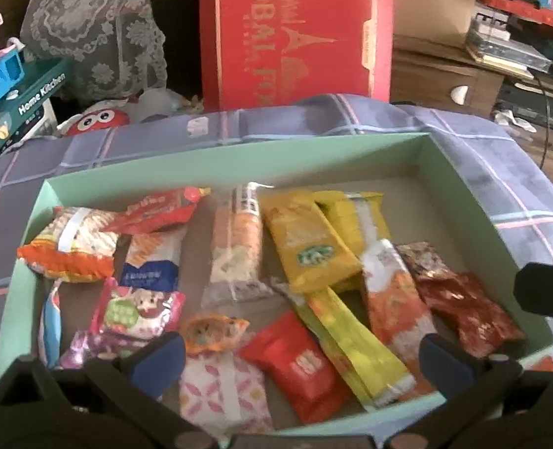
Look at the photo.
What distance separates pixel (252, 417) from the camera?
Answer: 20.4 centimetres
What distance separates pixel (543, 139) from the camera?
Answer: 76.5 centimetres
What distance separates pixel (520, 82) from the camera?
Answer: 72.6 centimetres
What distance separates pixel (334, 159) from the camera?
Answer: 34.2 centimetres
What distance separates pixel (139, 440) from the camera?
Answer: 5.5 centimetres
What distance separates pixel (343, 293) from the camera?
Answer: 26.9 centimetres
